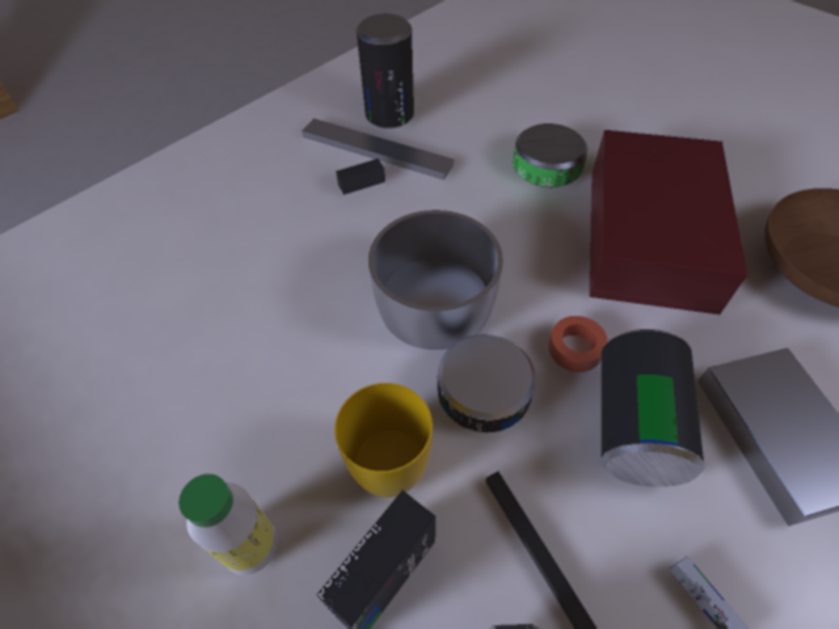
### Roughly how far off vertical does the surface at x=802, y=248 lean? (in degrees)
approximately 90 deg

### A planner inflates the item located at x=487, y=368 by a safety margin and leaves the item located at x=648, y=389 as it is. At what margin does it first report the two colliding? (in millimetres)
approximately 55 mm

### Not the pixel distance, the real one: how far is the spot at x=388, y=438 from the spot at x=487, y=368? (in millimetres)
approximately 104 mm

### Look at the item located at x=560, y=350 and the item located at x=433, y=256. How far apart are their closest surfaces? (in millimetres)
approximately 59 mm

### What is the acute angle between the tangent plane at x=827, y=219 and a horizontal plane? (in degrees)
approximately 36 deg

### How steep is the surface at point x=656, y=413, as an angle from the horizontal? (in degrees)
approximately 9 deg

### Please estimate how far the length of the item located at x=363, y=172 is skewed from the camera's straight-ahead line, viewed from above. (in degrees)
approximately 67 deg

